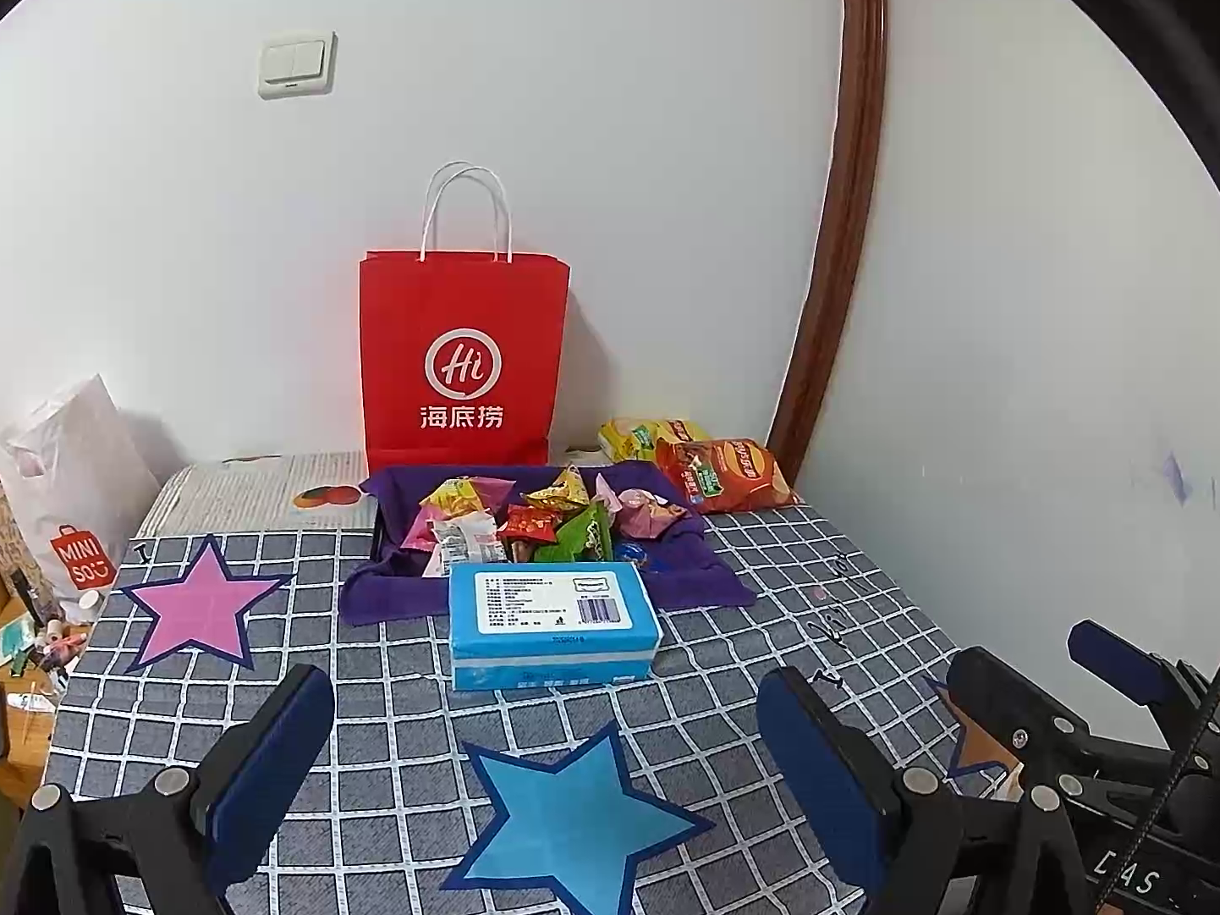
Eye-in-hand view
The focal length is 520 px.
Which one would leave more free room on a small plate if set down on it, the red bag at (462,333) or the blue box at (533,624)?
Answer: the blue box
Does moving the matt purple cloth at (392,586) to the image centre require increasing its x-coordinate?
Answer: yes
From the viewpoint of someone looking back toward the camera, is the matt purple cloth at (392,586) on their left or right?
Answer: right
Which would leave more of the scene visible when the robot holds it up to its camera, the red bag at (462,333) or the blue box at (533,624)?
Answer: the blue box
